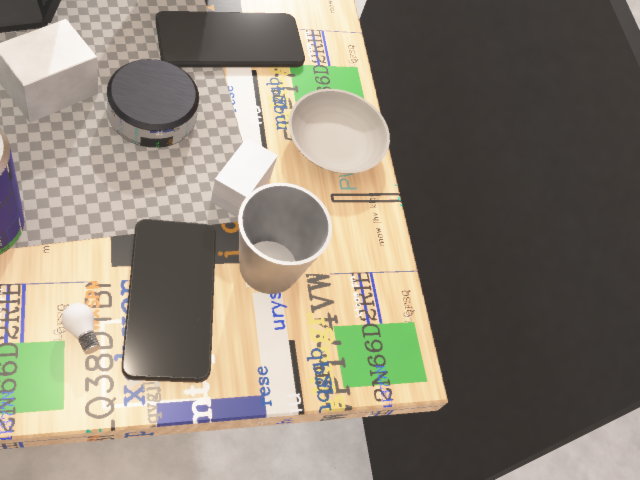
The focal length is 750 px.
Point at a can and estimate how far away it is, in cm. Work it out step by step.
Pixel: (152, 103)
Edge pixels: (107, 103), (198, 103)
Apparent size = 198 - 107 = 91 px
Physical size ≈ 8.2 cm
Distance from the camera = focal length × physical size / apparent size = 750 × 8.2 / 91 = 67.6 cm
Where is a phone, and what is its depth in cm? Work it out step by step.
Pixel: (170, 302)
Edge pixels: (128, 298), (212, 304)
Apparent size = √((212 - 128)² + (304 - 298)²) = 84 px
Physical size ≈ 6.9 cm
Distance from the camera = focal length × physical size / apparent size = 750 × 6.9 / 84 = 61.6 cm
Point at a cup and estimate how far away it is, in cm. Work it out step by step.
Pixel: (280, 235)
Edge pixels: (284, 183), (286, 289)
Apparent size = √((286 - 284)² + (289 - 183)²) = 106 px
Physical size ≈ 9.2 cm
Distance from the camera = focal length × physical size / apparent size = 750 × 9.2 / 106 = 65.1 cm
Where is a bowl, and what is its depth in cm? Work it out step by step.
Pixel: (339, 131)
Edge pixels: (290, 115), (388, 147)
Apparent size = √((388 - 290)² + (147 - 115)²) = 103 px
Physical size ≈ 10.3 cm
Distance from the camera = focal length × physical size / apparent size = 750 × 10.3 / 103 = 75.0 cm
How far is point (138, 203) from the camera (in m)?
0.677
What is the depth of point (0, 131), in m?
0.556
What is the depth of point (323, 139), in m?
0.758
